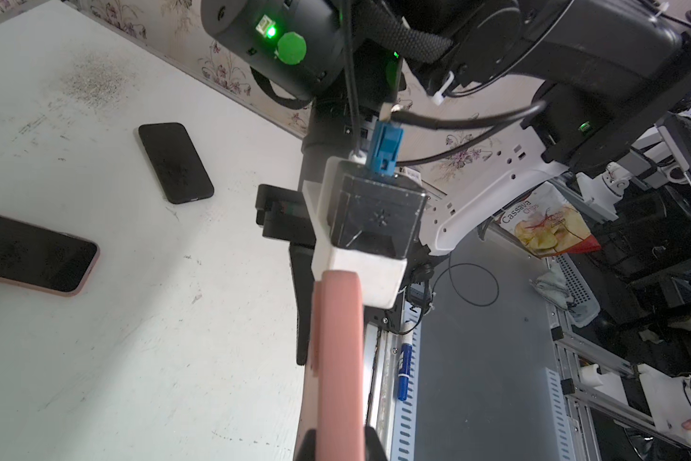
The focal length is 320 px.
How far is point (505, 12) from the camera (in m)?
0.175
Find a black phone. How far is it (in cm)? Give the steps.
Location: (178, 167)
Edges: (154, 170), (196, 152)
Size in the image = sqrt((196 - 154)**2 + (170 - 152)**2) = 46 px
True size ~ 7.3 cm
Distance = focal length * true size / size in the image = 320 * 7.3 / 46 = 50.8 cm
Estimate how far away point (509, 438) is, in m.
0.580
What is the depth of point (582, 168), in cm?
36.0
